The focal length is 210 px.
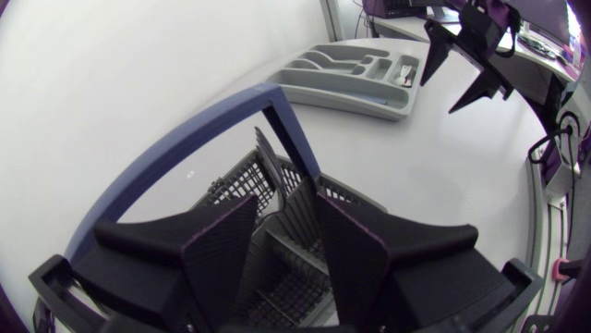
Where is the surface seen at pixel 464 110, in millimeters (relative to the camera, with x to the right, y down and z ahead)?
(370, -84, 312)

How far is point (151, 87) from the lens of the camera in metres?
0.524

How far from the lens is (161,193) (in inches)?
15.90

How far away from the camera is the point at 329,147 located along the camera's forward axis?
0.356m

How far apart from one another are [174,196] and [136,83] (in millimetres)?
377

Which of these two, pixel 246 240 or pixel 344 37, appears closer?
pixel 246 240

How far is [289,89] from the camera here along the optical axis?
17.63 inches

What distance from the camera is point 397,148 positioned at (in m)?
0.309

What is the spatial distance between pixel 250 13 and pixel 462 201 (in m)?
0.885

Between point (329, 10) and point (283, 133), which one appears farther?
point (329, 10)

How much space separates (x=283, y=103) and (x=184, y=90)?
0.628m

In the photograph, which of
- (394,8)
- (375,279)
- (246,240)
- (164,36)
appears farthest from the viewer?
(394,8)

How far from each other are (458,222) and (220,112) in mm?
291

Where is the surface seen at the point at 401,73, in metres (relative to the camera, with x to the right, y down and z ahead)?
(0.292, -0.197, 0.452)

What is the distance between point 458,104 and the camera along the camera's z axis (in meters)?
0.203

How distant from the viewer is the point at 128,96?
475mm

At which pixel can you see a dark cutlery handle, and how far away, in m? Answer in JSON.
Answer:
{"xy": [280, 190], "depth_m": 0.129}

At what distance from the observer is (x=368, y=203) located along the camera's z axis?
5.44 inches
